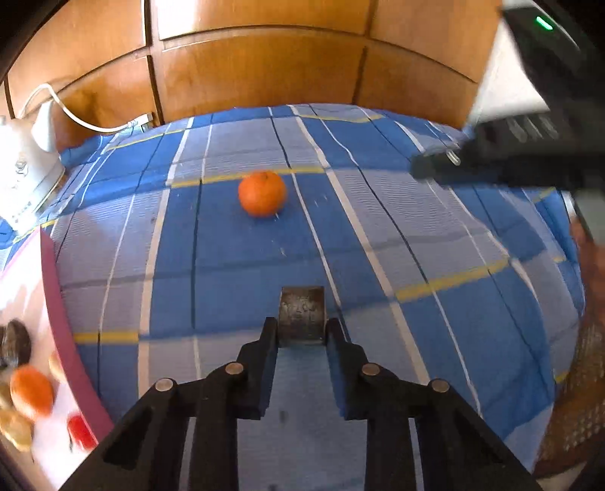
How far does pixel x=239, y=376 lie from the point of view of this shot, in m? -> 0.071 m, roughly.
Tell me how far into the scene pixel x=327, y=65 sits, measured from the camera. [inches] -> It's roughly 12.4 in from the lens.
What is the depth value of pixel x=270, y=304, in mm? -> It's about 148 mm away.
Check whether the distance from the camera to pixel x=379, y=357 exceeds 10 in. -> Nope.
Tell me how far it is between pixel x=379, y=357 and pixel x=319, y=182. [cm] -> That's roughly 17.1 cm.
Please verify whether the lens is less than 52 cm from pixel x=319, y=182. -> Yep.
